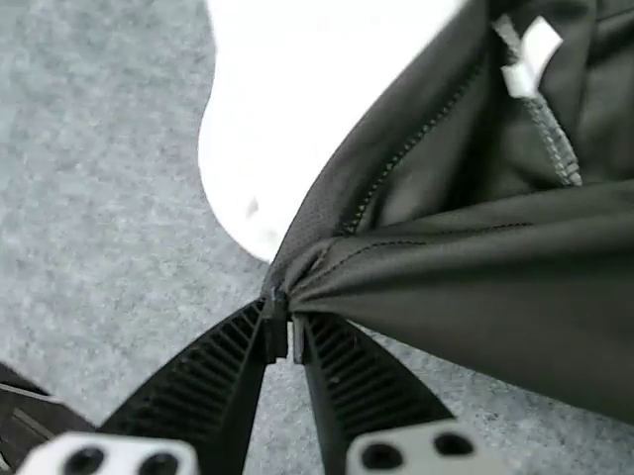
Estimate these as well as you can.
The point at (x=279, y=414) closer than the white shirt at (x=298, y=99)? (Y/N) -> N.
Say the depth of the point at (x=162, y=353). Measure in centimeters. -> 22.3 centimeters.
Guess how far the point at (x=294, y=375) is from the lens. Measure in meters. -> 0.209 meters.
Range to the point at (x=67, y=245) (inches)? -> 8.9 inches.
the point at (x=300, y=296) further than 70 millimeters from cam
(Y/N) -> Y.
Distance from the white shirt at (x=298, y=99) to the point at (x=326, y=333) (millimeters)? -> 104 millimeters.
